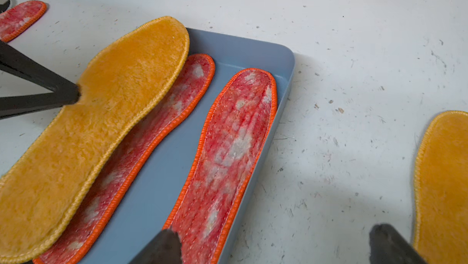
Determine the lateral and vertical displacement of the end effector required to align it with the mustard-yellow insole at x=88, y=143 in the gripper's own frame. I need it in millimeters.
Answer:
Shift 180 mm to the left and 62 mm down.
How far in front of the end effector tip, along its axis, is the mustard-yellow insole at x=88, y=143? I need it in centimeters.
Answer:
Roughly 14.2 cm ahead of the tips.
